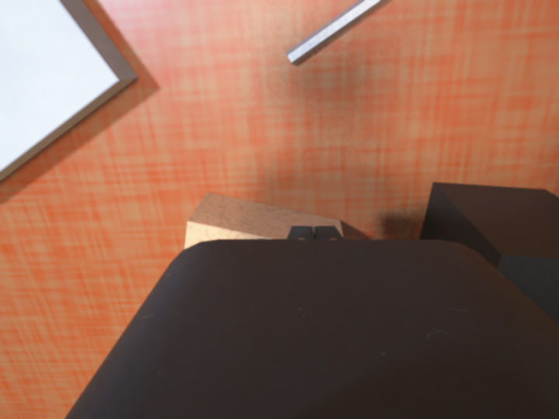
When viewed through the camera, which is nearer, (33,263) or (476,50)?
(476,50)

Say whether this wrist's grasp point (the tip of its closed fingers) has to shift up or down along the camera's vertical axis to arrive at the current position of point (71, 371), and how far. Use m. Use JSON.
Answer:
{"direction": "down", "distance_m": 0.131}

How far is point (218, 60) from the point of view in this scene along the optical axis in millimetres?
212

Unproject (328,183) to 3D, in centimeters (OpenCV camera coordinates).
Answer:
(3.2, -1.7, 23.8)

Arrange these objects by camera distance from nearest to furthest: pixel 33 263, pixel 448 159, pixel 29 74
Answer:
pixel 29 74
pixel 448 159
pixel 33 263

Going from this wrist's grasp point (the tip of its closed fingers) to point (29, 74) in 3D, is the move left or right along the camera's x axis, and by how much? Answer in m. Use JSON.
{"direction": "left", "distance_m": 0.149}

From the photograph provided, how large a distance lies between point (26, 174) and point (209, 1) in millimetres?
167

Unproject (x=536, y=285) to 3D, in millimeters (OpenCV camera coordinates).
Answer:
(109, 33, 156)

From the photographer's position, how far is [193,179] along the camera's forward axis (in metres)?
0.243

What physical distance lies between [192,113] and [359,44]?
4.15 inches

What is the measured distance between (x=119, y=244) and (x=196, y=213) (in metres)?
0.089

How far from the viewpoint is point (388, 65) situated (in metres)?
0.207

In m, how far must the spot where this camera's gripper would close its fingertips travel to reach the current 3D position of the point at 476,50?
0.142

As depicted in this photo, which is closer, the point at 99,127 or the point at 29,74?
the point at 29,74

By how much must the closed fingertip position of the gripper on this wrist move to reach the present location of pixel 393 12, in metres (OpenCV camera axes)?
(0.046, -0.119, 0.034)

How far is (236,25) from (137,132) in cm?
9.0

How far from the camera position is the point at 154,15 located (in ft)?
0.670

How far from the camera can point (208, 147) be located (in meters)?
0.233

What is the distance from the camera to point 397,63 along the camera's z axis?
8.14 inches

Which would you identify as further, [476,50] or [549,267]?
[476,50]

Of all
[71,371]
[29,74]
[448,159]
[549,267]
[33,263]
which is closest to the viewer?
[549,267]

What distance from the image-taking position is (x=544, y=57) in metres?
0.201

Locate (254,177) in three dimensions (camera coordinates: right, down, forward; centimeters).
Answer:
(-1.6, -2.1, 24.0)

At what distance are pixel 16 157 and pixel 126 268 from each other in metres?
0.103

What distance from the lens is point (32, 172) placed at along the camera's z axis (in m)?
0.248

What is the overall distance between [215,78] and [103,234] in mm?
139

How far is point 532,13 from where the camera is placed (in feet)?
0.633
